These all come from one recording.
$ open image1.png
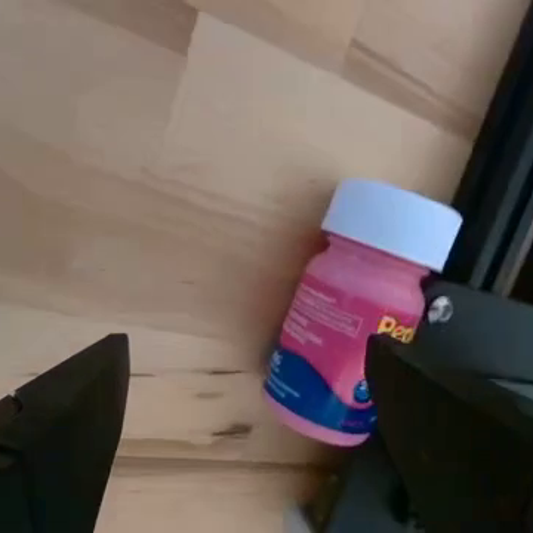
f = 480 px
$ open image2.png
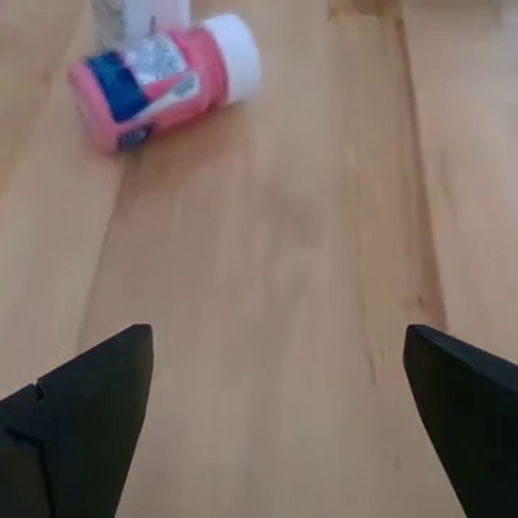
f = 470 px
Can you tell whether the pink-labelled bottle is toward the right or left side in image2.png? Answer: Left
